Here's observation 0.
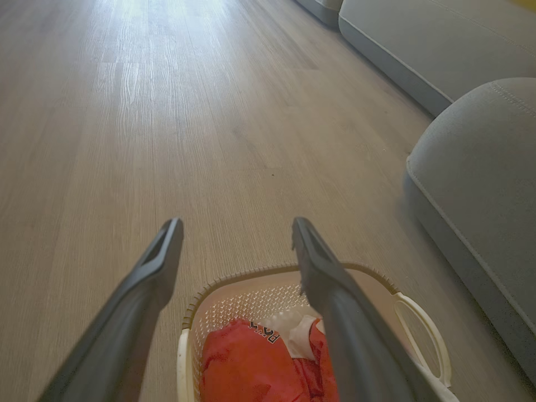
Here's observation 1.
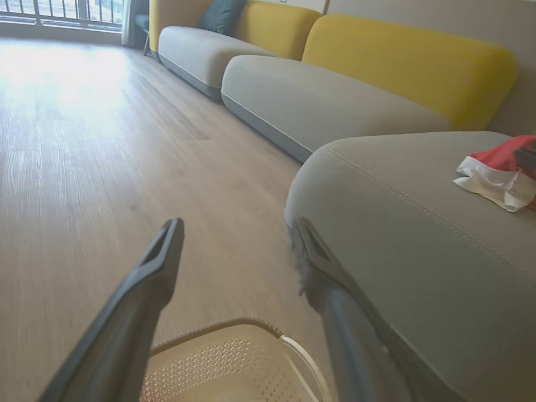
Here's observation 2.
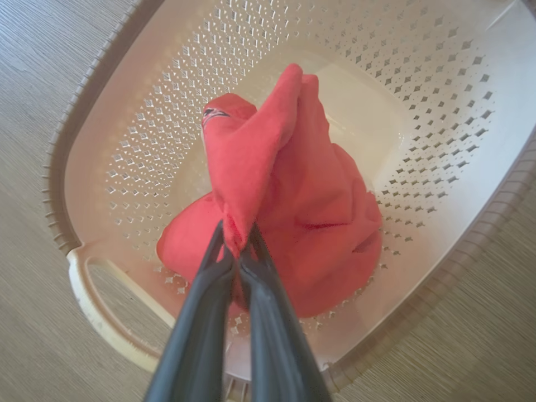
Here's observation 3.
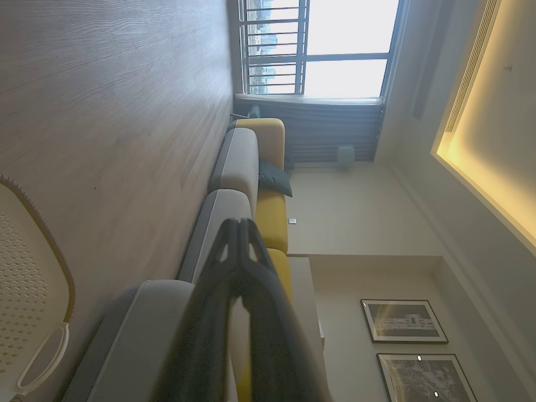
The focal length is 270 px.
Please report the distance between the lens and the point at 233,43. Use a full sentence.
Relative to the camera, the point at 233,43 sits at a depth of 321.8 centimeters.

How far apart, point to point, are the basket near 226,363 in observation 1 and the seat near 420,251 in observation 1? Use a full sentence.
A straight line from the basket near 226,363 in observation 1 to the seat near 420,251 in observation 1 would be 38.1 centimeters long.

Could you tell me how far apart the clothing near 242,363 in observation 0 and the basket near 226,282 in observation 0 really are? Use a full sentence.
The distance separating the clothing near 242,363 in observation 0 and the basket near 226,282 in observation 0 is roughly 10.4 centimeters.

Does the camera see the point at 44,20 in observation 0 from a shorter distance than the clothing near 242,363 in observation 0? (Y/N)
N

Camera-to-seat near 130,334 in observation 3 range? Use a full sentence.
The distance between the lens and the seat near 130,334 in observation 3 is 65.8 centimeters.

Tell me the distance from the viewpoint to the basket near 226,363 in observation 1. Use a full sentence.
From the lens, the basket near 226,363 in observation 1 is about 47.0 centimeters away.

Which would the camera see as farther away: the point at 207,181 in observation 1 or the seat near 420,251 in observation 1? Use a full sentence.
Between the point at 207,181 in observation 1 and the seat near 420,251 in observation 1, the more distant from the lens is the point at 207,181 in observation 1.

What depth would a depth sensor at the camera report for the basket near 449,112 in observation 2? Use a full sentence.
The camera is separated from the basket near 449,112 in observation 2 by 22.5 centimeters.

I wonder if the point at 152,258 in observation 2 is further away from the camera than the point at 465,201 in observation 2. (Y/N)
Y

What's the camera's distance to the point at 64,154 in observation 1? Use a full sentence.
The distance between the lens and the point at 64,154 in observation 1 is 95.5 centimeters.

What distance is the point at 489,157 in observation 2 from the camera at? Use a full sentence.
The depth of the point at 489,157 in observation 2 is 18.5 centimeters.

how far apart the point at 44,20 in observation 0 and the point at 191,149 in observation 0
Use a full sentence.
The segment joining the point at 44,20 in observation 0 and the point at 191,149 in observation 0 has a length of 111.3 centimeters.

